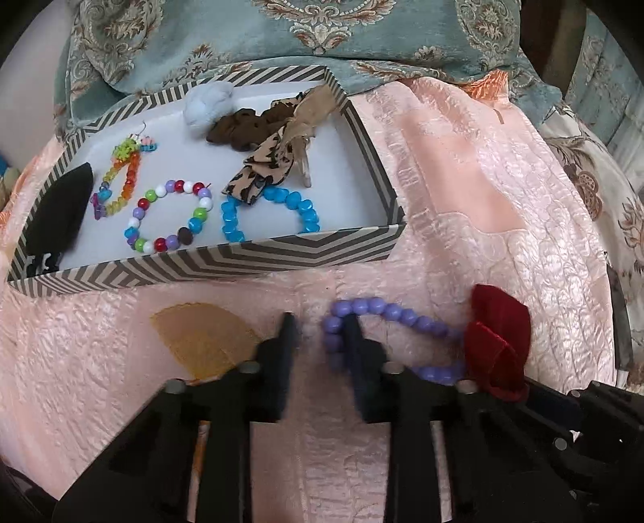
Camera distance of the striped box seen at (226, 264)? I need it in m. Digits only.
0.115

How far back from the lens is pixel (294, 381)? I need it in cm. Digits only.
10.9

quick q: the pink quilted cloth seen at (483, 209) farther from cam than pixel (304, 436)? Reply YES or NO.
YES.

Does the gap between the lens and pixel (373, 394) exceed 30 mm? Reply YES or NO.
YES.

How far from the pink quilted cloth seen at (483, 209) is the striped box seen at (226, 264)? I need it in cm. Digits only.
18.9

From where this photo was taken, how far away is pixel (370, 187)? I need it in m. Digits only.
0.145

